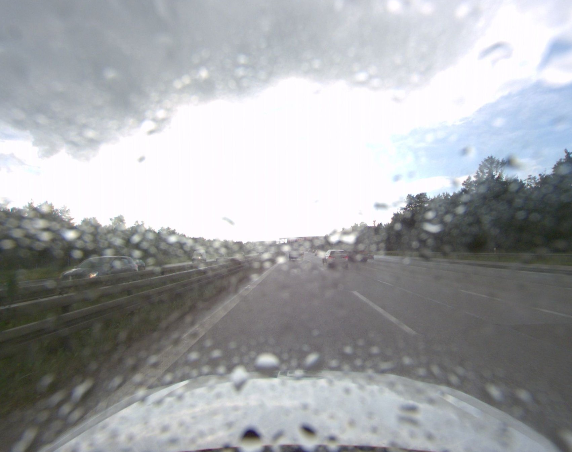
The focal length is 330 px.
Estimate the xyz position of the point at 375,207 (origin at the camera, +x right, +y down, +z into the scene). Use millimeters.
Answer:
(9799, -1885, 35780)

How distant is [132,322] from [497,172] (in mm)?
64883

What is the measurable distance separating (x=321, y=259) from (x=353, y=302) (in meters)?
17.0

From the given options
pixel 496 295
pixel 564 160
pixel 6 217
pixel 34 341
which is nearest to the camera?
pixel 34 341

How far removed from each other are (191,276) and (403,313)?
6432mm

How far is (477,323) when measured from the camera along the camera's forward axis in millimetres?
5905

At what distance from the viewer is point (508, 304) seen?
7766mm

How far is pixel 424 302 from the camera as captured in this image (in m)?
8.26

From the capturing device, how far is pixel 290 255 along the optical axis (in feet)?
142

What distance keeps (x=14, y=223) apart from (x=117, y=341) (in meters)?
67.9

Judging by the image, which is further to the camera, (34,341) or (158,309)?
(158,309)

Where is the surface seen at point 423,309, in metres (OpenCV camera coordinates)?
(3.20, 1.91, 7.40)

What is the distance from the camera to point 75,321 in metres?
4.93

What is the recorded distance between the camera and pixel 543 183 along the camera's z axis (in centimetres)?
5140

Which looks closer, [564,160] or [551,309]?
[551,309]

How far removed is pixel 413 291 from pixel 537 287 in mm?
4337

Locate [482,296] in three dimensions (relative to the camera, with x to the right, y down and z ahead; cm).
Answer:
(553, 197, 897)

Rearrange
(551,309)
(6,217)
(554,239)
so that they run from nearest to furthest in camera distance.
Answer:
(551,309)
(554,239)
(6,217)

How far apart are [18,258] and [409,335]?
72869mm

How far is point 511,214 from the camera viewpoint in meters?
47.1

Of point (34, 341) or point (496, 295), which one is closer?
point (34, 341)

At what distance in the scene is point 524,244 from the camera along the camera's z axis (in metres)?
44.0

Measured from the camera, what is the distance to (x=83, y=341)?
4791mm
